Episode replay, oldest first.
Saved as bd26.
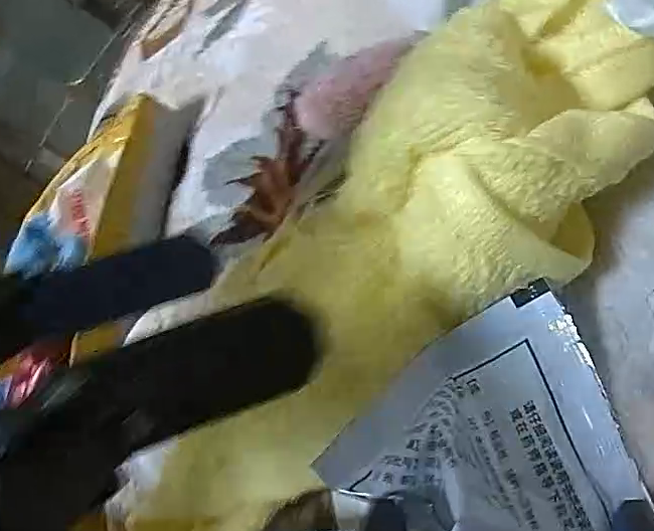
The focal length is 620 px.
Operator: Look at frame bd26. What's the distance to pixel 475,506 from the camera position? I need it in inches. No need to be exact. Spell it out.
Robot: four inches
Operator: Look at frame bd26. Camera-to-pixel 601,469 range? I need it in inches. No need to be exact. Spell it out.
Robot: four inches
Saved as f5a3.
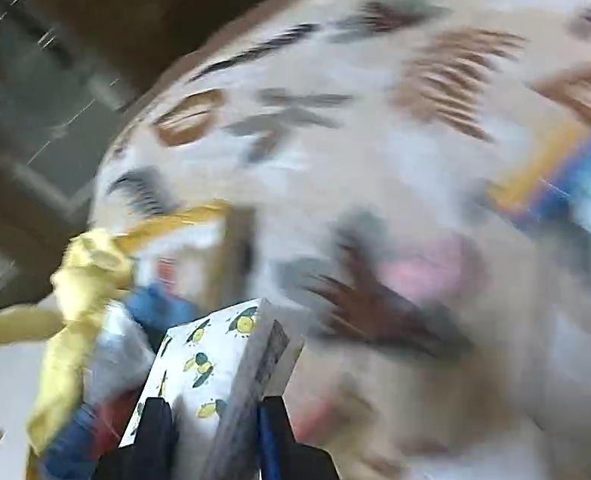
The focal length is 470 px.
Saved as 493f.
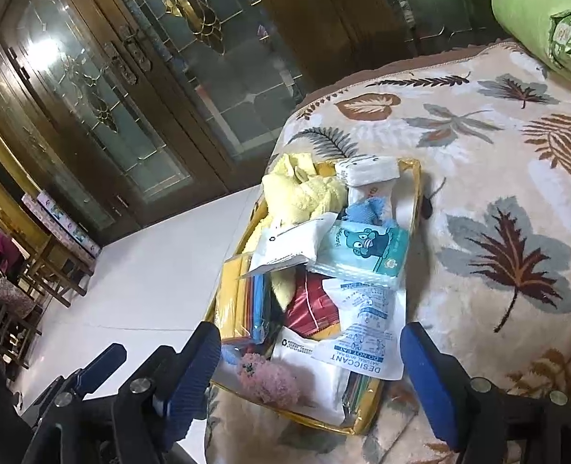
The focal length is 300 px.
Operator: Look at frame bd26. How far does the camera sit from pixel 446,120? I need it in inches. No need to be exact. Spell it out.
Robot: five inches
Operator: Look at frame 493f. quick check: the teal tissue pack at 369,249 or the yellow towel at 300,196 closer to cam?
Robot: the teal tissue pack
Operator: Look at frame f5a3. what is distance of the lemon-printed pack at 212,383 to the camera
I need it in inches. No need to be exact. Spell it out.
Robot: four inches
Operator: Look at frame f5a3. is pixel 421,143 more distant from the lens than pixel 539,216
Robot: yes
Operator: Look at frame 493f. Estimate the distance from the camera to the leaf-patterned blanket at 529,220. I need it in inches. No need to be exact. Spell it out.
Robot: nine inches
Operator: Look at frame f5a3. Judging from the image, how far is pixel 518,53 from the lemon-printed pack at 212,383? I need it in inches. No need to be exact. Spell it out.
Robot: sixteen inches
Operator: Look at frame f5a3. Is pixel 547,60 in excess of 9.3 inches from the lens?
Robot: yes
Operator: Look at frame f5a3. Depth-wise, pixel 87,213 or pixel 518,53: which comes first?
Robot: pixel 518,53
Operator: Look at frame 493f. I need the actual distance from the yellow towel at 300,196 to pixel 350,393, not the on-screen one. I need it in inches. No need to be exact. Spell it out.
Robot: seven inches
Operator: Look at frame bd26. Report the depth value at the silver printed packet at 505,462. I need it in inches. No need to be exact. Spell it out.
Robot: four inches
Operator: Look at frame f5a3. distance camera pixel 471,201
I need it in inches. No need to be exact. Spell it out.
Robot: twelve inches
